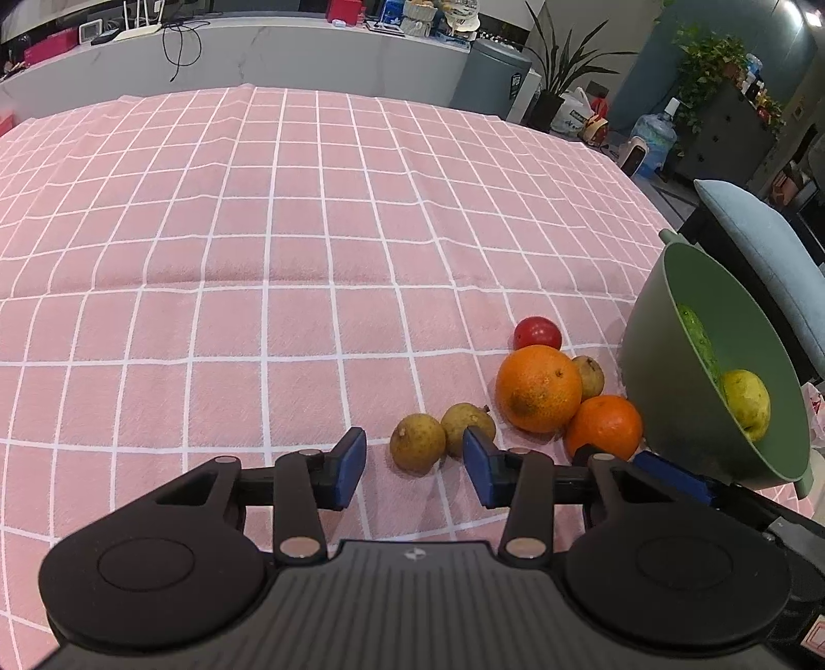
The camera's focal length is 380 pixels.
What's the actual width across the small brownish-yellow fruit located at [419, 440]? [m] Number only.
0.025
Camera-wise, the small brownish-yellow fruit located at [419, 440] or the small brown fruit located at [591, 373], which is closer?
small brownish-yellow fruit
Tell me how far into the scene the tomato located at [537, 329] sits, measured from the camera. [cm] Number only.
22.3
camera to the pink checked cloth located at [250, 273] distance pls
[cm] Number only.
21.6
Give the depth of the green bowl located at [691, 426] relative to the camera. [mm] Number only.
172
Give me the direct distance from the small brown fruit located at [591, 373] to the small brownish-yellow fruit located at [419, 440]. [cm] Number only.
11.8
